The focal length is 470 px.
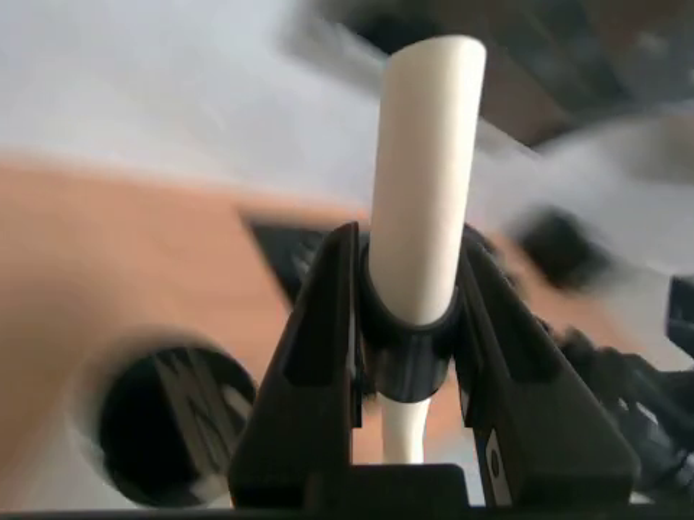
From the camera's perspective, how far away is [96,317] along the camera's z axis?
0.554m

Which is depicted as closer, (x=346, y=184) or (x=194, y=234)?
(x=194, y=234)

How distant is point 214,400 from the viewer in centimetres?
36.7

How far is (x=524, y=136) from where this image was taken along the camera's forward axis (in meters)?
1.032

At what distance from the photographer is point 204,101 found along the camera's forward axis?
0.729 m

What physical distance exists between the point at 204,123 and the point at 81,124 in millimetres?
175

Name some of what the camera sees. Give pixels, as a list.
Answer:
- handle (421, 202)

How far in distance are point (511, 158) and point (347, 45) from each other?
2.474ft

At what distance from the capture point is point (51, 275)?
1.803ft

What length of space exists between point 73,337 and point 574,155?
1142 millimetres

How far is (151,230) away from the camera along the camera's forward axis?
0.703 meters

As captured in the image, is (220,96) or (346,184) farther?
(346,184)

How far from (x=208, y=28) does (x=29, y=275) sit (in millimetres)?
382

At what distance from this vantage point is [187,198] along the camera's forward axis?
31.77 inches

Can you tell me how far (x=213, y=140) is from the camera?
0.805 metres

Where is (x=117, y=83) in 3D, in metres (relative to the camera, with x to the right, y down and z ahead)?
(-0.308, -0.238, 0.637)

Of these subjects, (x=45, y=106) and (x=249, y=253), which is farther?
(x=249, y=253)

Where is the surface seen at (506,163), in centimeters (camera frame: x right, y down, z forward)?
(44.5, -26.8, 129.1)
